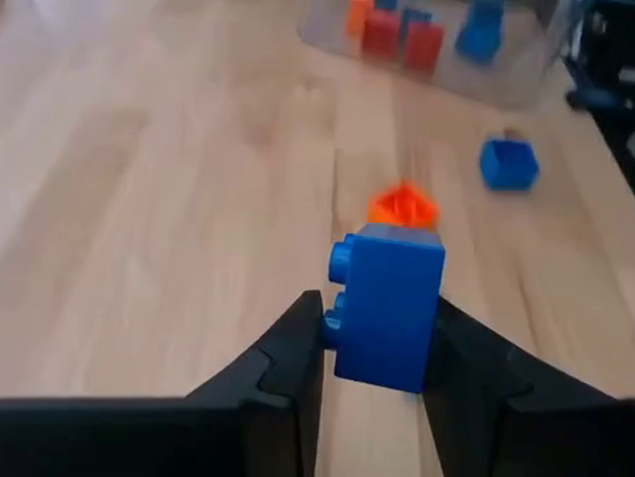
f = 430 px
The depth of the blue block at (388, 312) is 8.7 cm.
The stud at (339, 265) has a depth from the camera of 9.2 cm.
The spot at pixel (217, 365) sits 21.7 cm from the camera.
